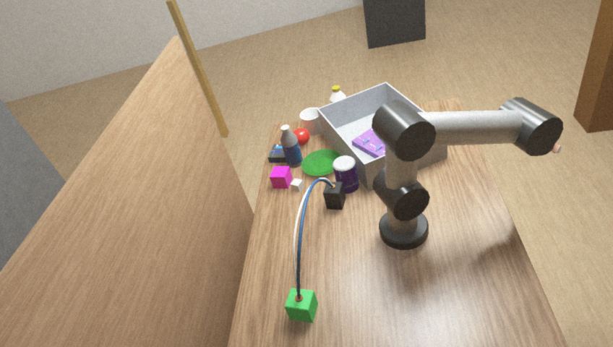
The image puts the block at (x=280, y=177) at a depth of 1.42 m.
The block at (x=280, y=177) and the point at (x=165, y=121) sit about 0.43 m from each other.
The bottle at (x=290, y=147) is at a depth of 1.47 m.
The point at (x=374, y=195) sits 1.33 m from the camera.
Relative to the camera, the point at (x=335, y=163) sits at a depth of 1.32 m.
